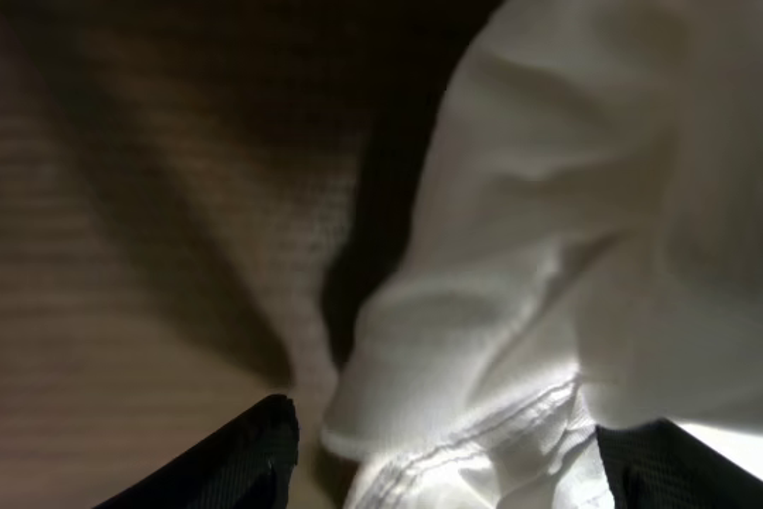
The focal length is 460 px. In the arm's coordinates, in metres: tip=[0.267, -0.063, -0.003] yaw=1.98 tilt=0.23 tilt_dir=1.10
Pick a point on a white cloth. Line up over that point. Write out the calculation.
White cloth: at (652, 267)
Going straight down, the gripper lands at: (443, 404)
Offset right in the image ≈ 0.042 m
Offset up in the image ≈ 0.029 m
Image right, in the arm's axes = (cos(yaw), sin(yaw)) = (cos(1.98), sin(1.98)) = (-0.398, 0.917)
Image up, in the arm's axes = (-sin(yaw), cos(yaw)) = (-0.917, -0.398)
Move = offset right × image right + offset up × image up = 0.042 × (-0.398, 0.917) + 0.029 × (-0.917, -0.398) = (-0.043, 0.027) m
Target = tip + move = (0.267, -0.063) + (-0.043, 0.027) = (0.224, -0.036) m
Distance to move = √((-0.043)² + 0.027²) = 0.051 m
Lined up already (within 0.02 m)? 0.051 ≥ 0.02, so no
